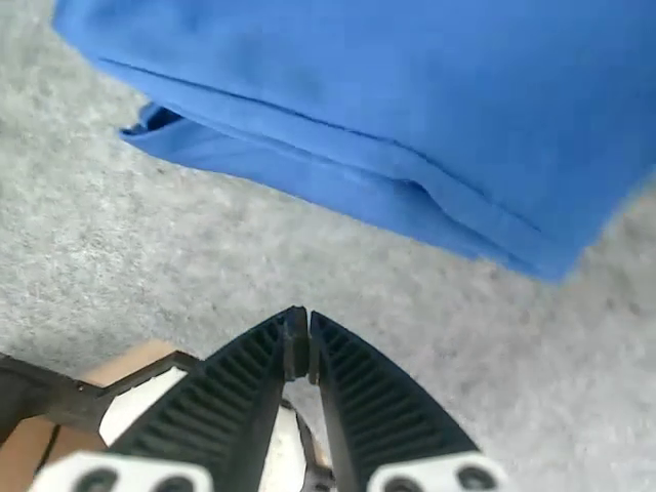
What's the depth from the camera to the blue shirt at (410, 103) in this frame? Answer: 14.9 cm.
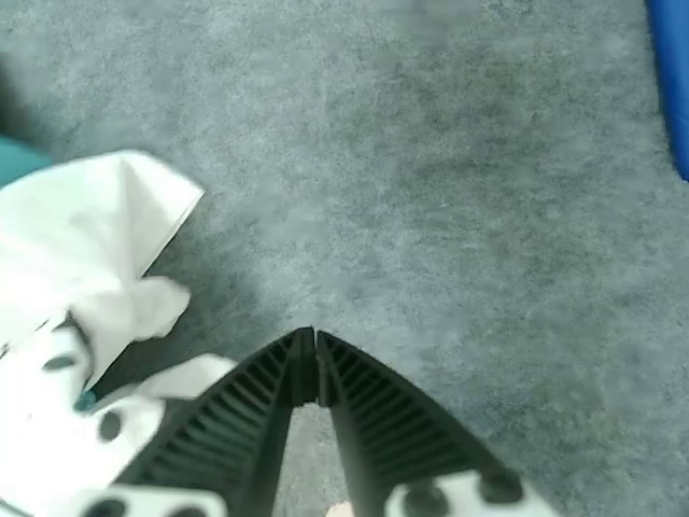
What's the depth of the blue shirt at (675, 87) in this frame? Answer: 22.2 cm.
